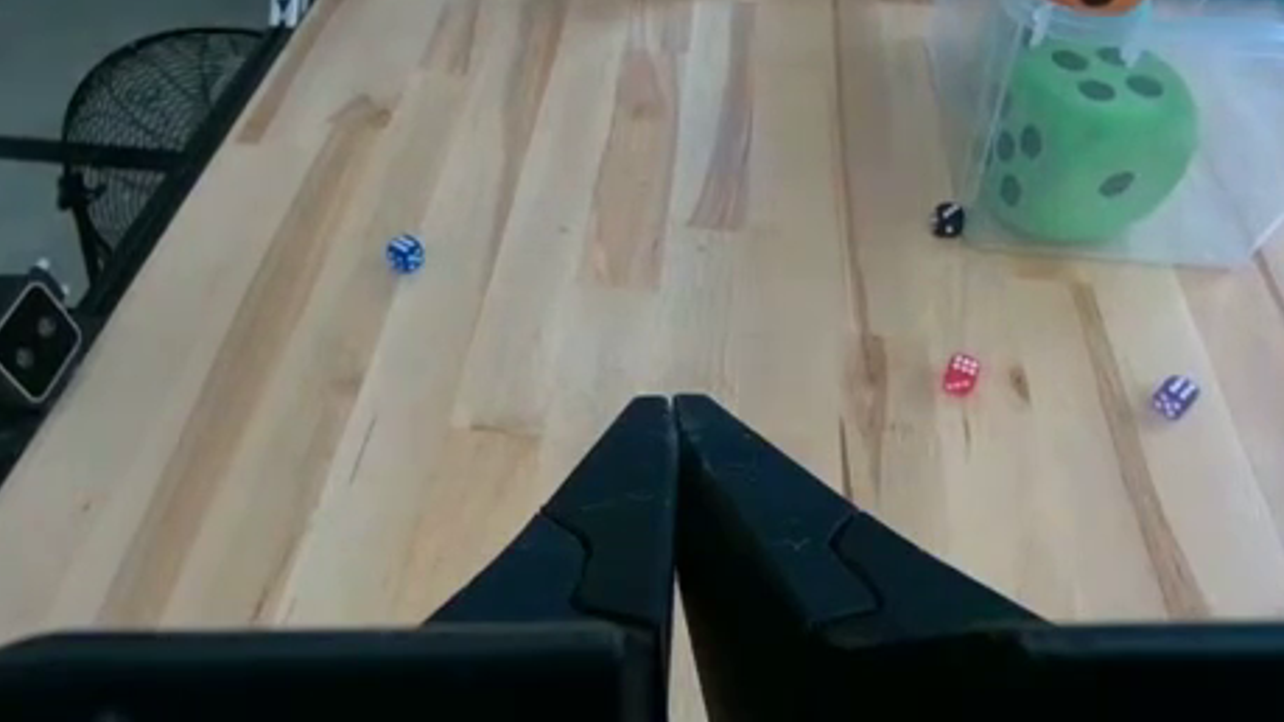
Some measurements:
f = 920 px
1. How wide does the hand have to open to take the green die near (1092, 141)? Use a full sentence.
Side to side, the width of the green die near (1092, 141) is about 9.0 cm.
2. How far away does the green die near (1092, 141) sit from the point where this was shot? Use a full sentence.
The image puts the green die near (1092, 141) at a depth of 41.6 cm.
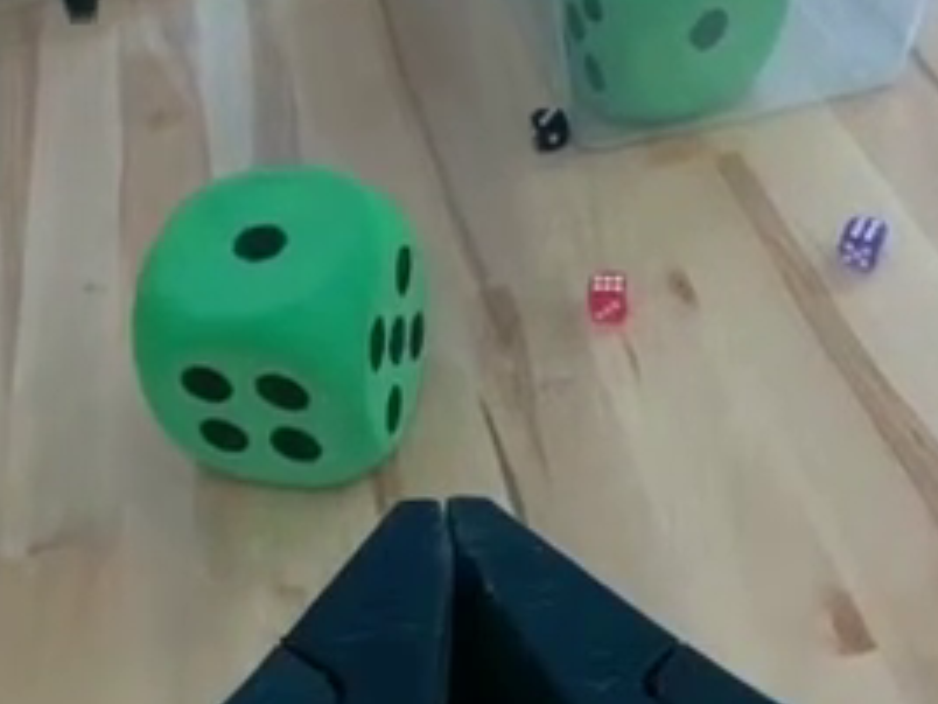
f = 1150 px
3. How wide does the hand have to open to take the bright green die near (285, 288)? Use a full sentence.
Side to side, the width of the bright green die near (285, 288) is about 9.5 cm.
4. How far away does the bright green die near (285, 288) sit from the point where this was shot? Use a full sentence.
The image puts the bright green die near (285, 288) at a depth of 34.3 cm.
